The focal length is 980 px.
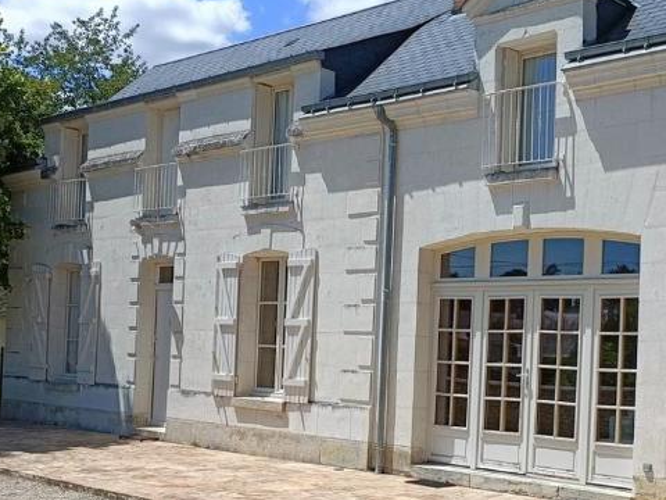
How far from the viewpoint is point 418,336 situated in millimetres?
9950

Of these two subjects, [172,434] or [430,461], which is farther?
[172,434]

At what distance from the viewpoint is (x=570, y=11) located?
8923mm

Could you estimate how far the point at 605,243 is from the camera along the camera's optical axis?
8557mm

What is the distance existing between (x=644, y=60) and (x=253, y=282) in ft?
19.0

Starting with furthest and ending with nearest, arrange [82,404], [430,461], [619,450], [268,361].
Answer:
[82,404] > [268,361] > [430,461] > [619,450]

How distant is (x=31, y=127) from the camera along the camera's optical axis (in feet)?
57.0

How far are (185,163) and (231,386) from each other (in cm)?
308

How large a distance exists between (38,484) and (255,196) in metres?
4.19

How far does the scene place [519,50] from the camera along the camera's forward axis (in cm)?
951

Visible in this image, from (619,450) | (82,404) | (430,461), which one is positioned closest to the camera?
(619,450)

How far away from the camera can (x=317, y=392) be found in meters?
10.9

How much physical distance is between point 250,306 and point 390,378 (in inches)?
103

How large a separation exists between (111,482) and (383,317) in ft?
10.2

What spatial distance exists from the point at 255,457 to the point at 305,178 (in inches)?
128

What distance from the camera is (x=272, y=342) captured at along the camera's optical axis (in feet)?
39.6

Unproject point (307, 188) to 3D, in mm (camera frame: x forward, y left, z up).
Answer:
(11386, 270, 690)

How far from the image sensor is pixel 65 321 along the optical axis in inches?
607

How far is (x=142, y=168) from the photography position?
13.9m

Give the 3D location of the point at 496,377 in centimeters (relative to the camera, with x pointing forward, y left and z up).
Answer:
(941, -159, -124)

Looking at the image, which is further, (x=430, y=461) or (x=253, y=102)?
(x=253, y=102)

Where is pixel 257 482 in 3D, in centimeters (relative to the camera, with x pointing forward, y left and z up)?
(939, 72, -223)

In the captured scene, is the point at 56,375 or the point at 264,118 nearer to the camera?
the point at 264,118
